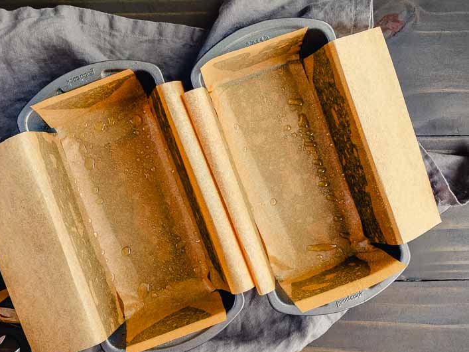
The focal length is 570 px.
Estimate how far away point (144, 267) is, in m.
0.525
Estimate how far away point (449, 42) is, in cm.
54.3
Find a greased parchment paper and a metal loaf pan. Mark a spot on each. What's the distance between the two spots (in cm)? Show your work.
Greased parchment paper: pixel (134, 208), depth ≈ 52.4 cm
Metal loaf pan: pixel (36, 123), depth ≈ 49.0 cm
Offset in the image plane ≈ 11.0 cm
Depth offset = 52.4 - 49.0 = 3.4 cm
Straight-line distance = sqrt(offset in the image plane^2 + depth offset^2) = sqrt(11.0^2 + 3.4^2) = 11.5 cm
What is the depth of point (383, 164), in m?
0.464
